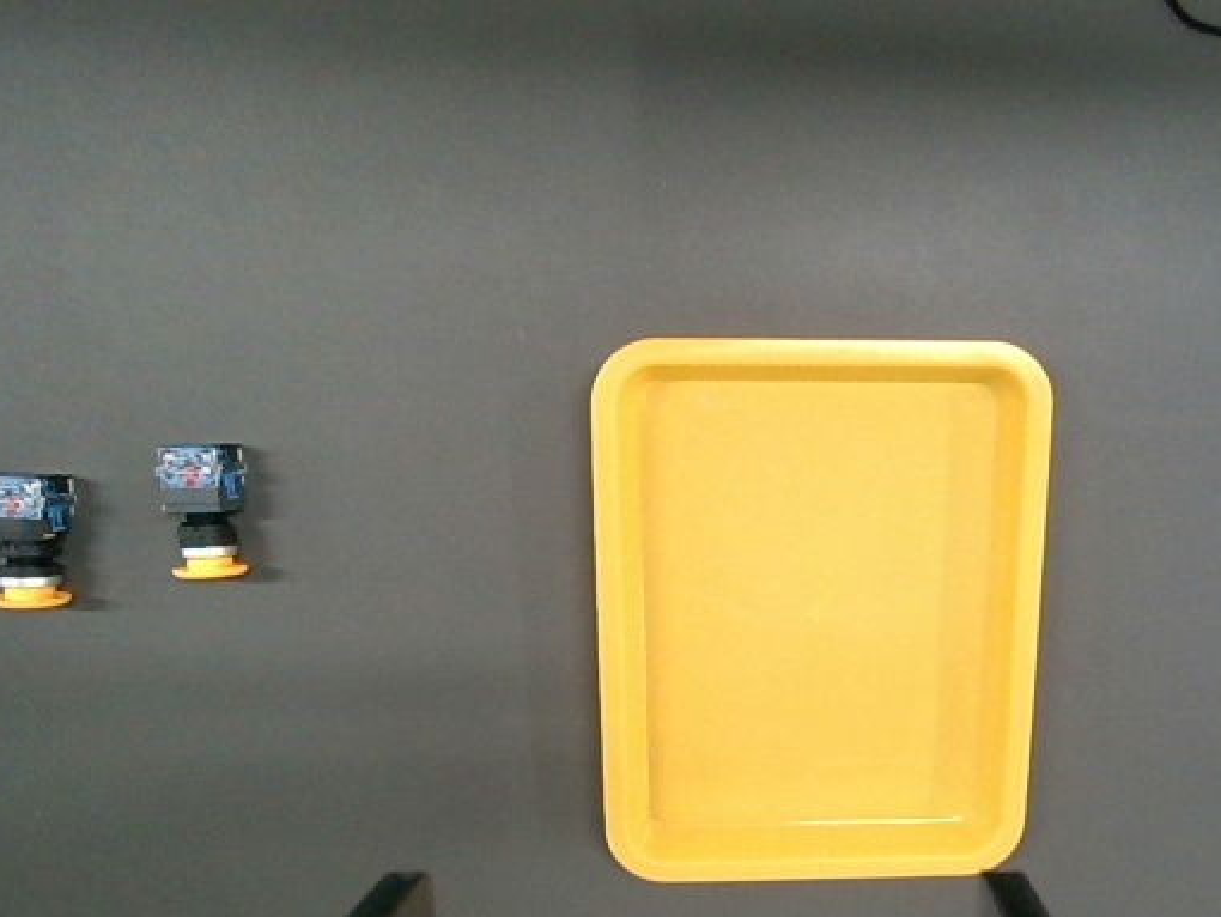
The yellow tray sits 57.2 cm from the camera.
Width-wise, the yellow tray comes in at 26.6 cm.
